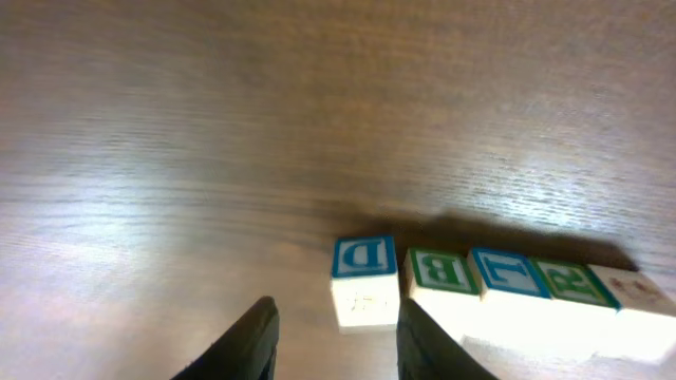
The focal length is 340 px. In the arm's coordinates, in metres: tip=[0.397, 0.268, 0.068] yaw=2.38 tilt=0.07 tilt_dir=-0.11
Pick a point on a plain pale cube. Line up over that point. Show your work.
Plain pale cube: pixel (641, 337)
Going straight down, the gripper lands at: (345, 189)
Gap right in the image ≈ 0.135 m
Gap up in the image ≈ -0.055 m
Image right, in the arm's axes = (cos(yaw), sin(yaw)) = (cos(2.38), sin(2.38)) = (-0.724, 0.690)
Image up, in the arm's axes = (-sin(yaw), cos(yaw)) = (-0.690, -0.724)
Move = gap right × image right + gap up × image up = 0.135 × (-0.724, 0.690) + (-0.055) × (-0.690, -0.724) = (-0.060, 0.133) m
New position = tip + move = (0.397, 0.268) + (-0.060, 0.133) = (0.337, 0.401) m
Distance to move = √((-0.060)² + 0.133²) = 0.146 m
Lined up to begin with (within 0.02 m)? 0.146 ≥ 0.02, so no
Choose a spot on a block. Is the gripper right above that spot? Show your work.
Block: pixel (364, 276)
Going straight down, the gripper lands at: (345, 189)
Gap right in the image ≈ 0.010 m
Gap up in the image ≈ -0.026 m
Image right, in the arm's axes = (cos(yaw), sin(yaw)) = (cos(2.38), sin(2.38)) = (-0.724, 0.690)
Image up, in the arm's axes = (-sin(yaw), cos(yaw)) = (-0.690, -0.724)
Move = gap right × image right + gap up × image up = 0.010 × (-0.724, 0.690) + (-0.026) × (-0.690, -0.724) = (0.011, 0.026) m
New position = tip + move = (0.397, 0.268) + (0.011, 0.026) = (0.408, 0.294) m
Distance to move = √(0.011² + 0.026²) = 0.028 m
Lined up (within 0.02 m)? 0.028 ≥ 0.02, so no
